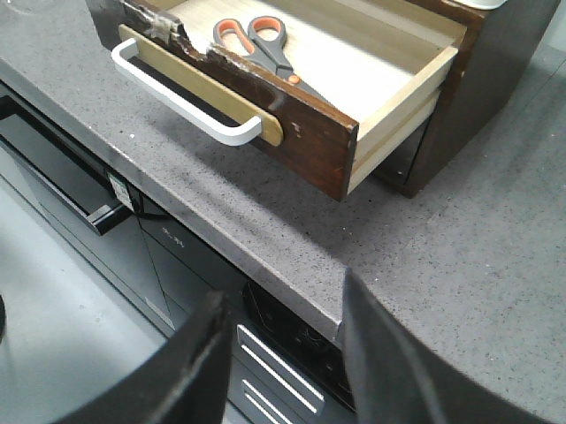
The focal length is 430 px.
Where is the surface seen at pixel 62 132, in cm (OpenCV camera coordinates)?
(-31.8, -10.2, 64.0)

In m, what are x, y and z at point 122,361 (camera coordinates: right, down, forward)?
(-0.432, 0.438, 1.201)

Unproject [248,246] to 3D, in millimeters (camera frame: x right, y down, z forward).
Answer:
(-32, 45, 437)

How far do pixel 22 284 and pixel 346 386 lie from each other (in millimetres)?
1203

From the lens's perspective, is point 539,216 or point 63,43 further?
point 63,43

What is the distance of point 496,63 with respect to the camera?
0.42 meters

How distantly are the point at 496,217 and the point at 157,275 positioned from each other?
574 millimetres

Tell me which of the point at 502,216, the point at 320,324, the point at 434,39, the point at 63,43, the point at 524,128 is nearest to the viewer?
the point at 434,39

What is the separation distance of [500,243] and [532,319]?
0.08 meters

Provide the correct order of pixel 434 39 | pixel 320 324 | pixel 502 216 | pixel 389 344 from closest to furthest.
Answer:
pixel 389 344, pixel 434 39, pixel 320 324, pixel 502 216

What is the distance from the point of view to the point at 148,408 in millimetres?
65

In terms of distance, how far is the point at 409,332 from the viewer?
0.284 feet

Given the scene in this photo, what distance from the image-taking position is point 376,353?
0.08m

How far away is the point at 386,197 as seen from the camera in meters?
0.48

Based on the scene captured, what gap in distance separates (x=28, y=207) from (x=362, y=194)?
1.42 metres

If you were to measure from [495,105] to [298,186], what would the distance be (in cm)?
27.1

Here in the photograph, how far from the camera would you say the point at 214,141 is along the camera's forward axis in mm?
532

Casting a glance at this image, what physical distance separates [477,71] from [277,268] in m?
0.26

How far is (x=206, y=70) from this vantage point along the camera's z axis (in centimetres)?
36.1

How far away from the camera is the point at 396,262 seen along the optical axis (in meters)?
0.43

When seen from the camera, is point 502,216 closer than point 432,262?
No

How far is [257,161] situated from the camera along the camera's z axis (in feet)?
1.68

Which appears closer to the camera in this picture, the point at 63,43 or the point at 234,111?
the point at 234,111
